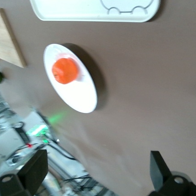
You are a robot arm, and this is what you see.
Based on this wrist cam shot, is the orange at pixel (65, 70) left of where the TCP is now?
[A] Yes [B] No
[A]
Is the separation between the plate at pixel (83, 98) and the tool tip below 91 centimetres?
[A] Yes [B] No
[A]
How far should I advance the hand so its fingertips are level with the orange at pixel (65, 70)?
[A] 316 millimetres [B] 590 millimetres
[A]
